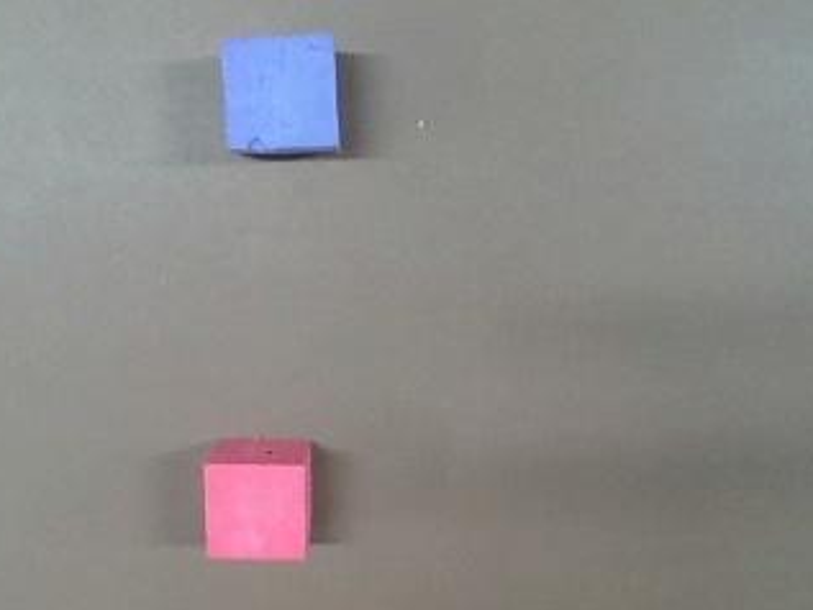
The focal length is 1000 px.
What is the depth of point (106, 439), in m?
0.64
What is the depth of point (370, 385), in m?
0.63
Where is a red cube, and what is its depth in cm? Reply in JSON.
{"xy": [257, 498], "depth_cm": 59.0}
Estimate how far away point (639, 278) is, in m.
0.61
